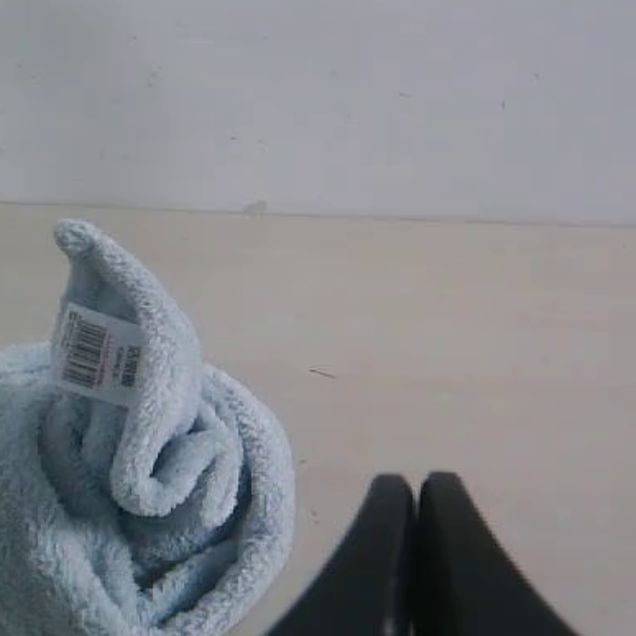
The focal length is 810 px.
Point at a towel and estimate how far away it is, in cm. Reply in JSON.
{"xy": [99, 482], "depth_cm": 27.2}
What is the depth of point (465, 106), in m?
0.642
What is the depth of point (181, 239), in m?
0.673
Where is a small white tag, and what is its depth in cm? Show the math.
Position in the image: (99, 345)
Edge pixels: (87, 396), (109, 315)
Apparent size = √((109 - 87)² + (396 - 315)²) = 84 px
Real size ≈ 2.7 cm
Depth = focal length × real size / apparent size = 810 × 2.7 / 84 = 26.0 cm
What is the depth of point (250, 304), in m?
0.571
